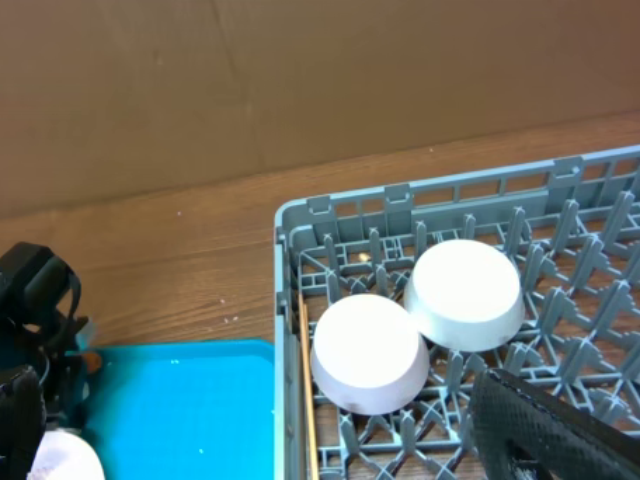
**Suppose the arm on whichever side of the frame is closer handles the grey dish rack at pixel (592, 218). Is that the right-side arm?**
Yes

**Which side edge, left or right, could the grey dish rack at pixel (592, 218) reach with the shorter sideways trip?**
Right

